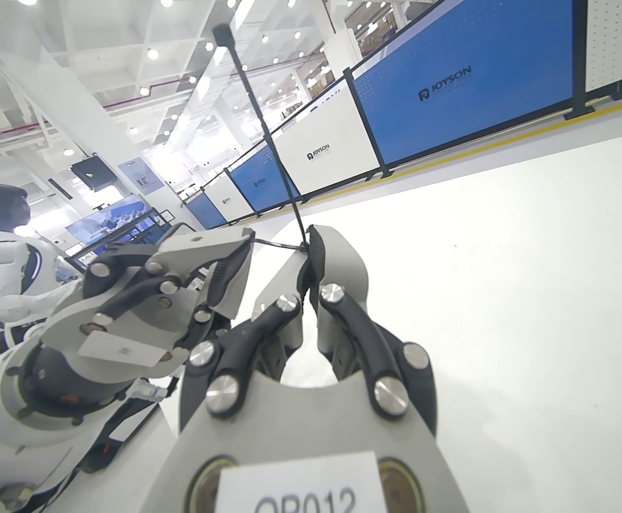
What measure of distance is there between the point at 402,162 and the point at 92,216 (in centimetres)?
525.8

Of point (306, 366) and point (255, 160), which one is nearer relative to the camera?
point (306, 366)

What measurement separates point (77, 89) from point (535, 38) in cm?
617.3

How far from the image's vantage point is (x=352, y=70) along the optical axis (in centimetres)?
197.5

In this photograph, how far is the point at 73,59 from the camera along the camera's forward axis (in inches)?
161.14

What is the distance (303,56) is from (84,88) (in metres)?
5.797

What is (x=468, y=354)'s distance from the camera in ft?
0.620

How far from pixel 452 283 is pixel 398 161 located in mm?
2326

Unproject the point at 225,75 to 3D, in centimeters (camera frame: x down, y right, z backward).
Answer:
(-464.8, -242.0, -596.4)

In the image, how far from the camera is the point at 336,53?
257.64 inches

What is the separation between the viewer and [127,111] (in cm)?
527.9

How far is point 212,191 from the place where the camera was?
410.4 cm

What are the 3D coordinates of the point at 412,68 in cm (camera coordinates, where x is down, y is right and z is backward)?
(-142.5, 80.1, -177.2)

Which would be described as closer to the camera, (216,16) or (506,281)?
(506,281)

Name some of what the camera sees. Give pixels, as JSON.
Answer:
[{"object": "zip tie", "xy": [277, 160]}]

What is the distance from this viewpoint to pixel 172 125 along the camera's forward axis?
613.0cm

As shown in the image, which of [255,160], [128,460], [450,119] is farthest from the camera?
[255,160]

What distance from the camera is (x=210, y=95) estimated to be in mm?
6026
